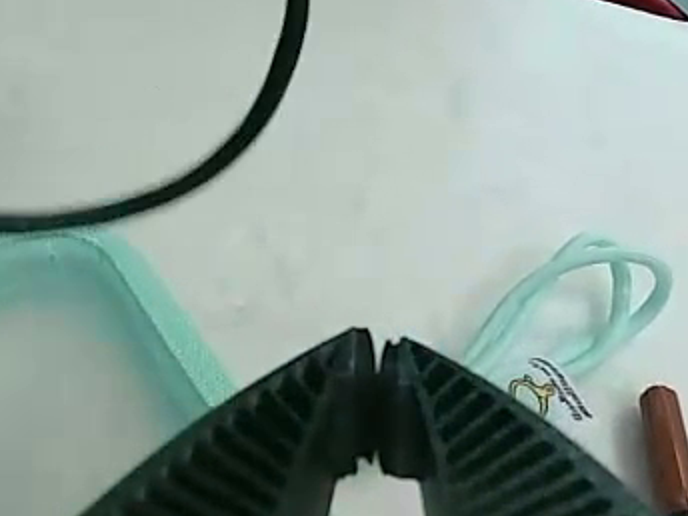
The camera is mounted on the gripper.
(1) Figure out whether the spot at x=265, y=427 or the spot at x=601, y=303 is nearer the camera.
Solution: the spot at x=265, y=427
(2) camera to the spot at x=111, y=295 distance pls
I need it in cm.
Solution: approximately 26.0 centimetres
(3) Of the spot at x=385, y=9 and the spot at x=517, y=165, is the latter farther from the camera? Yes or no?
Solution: no
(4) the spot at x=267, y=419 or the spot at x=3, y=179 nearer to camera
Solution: the spot at x=267, y=419
